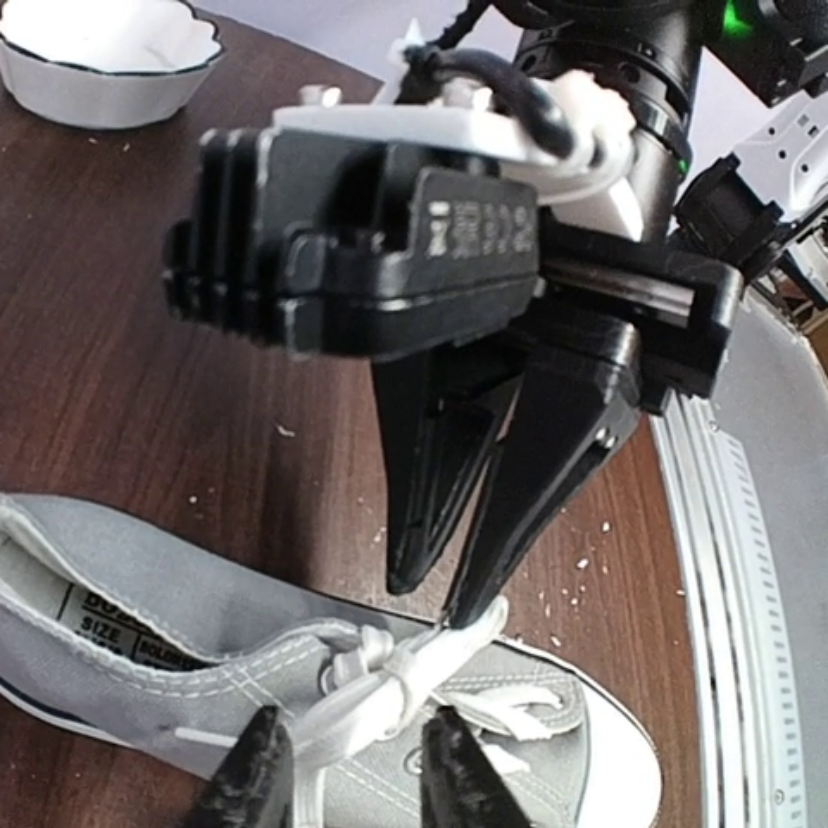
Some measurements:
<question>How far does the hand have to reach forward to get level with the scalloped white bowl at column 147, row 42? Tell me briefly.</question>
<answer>Around 0.325m forward.</answer>
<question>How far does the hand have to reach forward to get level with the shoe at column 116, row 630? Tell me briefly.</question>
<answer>Around 0.035m forward.</answer>
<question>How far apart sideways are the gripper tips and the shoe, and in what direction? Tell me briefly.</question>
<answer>0.060m left or so.</answer>
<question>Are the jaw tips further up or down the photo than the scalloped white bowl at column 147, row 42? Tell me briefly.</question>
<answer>The jaw tips are further down in the photo.</answer>
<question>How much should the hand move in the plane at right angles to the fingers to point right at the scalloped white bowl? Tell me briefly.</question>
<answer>It needs 0.140m left and 0.194m up.</answer>
